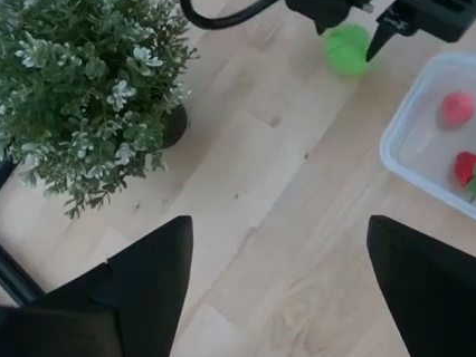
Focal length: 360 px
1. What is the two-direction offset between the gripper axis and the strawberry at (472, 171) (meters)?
0.183 meters to the right, 0.050 meters down
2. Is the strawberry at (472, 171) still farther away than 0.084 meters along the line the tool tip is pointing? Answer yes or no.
Yes
